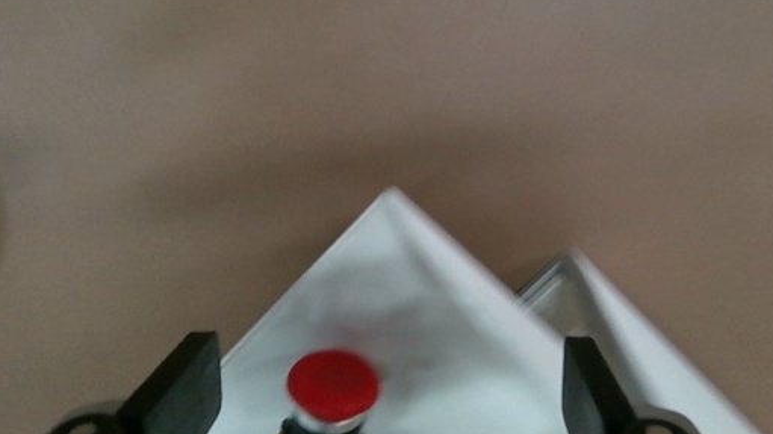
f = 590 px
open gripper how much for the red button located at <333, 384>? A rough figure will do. The red button located at <333, 384>: about 4 centimetres.
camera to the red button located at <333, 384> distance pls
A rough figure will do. I'd say 26 centimetres.
